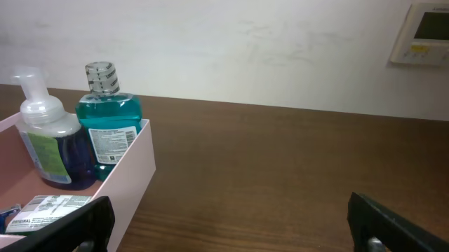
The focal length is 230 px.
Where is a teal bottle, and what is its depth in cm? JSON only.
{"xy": [108, 108], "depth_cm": 27.8}
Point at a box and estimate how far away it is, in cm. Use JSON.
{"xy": [123, 186], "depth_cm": 25.7}
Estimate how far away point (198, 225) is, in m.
0.286
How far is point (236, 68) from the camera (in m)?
0.589
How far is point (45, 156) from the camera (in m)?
0.293
